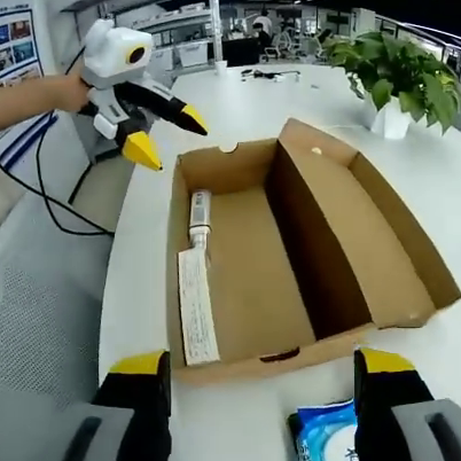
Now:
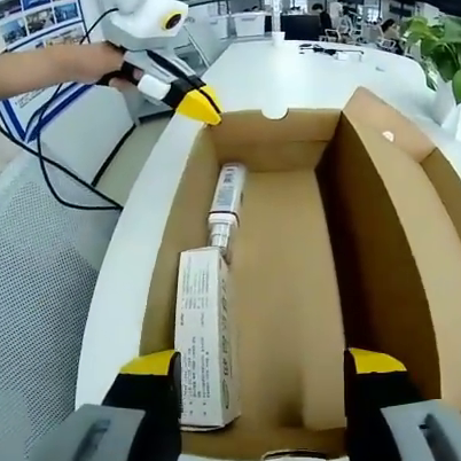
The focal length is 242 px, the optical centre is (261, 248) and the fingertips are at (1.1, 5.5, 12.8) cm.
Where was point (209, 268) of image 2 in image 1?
[200, 260]
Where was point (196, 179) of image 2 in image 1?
[178, 204]
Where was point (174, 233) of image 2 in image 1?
[171, 243]
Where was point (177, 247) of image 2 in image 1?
[174, 250]
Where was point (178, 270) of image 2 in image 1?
[178, 265]
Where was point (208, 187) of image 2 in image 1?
[185, 209]
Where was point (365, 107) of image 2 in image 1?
[295, 133]
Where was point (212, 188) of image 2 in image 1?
[188, 209]
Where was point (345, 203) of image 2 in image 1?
[288, 208]
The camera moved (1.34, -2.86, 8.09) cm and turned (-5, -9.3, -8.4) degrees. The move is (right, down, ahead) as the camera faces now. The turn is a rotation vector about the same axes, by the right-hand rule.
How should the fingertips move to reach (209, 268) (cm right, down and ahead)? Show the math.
Same point in image 1: (200, 260)
Lens distortion: small
Corrected for the turn = (200, 260) rotated by (5, 9.3, 8.4) degrees = (241, 233)
Disparity in y = 233 - 268 = -35 px
Pixels from centre = 233 - 248 = -15 px
Depth = (focal length * move down - pixels from centre * move ahead) / disparity = (242 * (-2.86) - (-15) * 8.09) / (-35) = (-692.12 - (-121.35)) / (-35) = -570.77 / (-35) = 16.3 cm
Right of the camera = (x - centre x) * depth / focal length = (209 - 261) * 16.3 / 242 = -3.5 cm
Down from the camera = (y - centre y) * depth / focal length = (268 - 248) * 16.3 / 242 = 1.3 cm
Offset = (right, down, depth) - fingertips = (-3.5, 1.3, 16.3) - (1.1, 5.5, 12.8) = (-4.6, -4.2, 3.5) cm
If I closed now, would that point be between the fingertips? no
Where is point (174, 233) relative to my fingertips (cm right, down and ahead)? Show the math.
Same point in image 1: (171, 243)
Lens distortion: small
Corrected for the turn = (171, 243) rotated by (5, 9.3, 8.4) degrees = (216, 213)
Disparity in x = 216 - 174 = 42 px
Pixels from centre = 216 - 261 = -45 px
Depth = (focal length * move right - pixels from centre * move ahead) / disparity = (242 * 1.34 - (-45) * 8.09) / 42 = (324.28 - (-364.05)) / 42 = 688.33 / 42 = 16.4 cm
Right of the camera ≈ -6.2 cm
Down from the camera ≈ -1.0 cm
Offset = (right, down, depth) - fingertips = (-6.2, -1.0, 16.4) - (1.1, 5.5, 12.8) = (-7.3, -6.5, 3.6) cm
If I closed now, would that point be between the fingertips? no
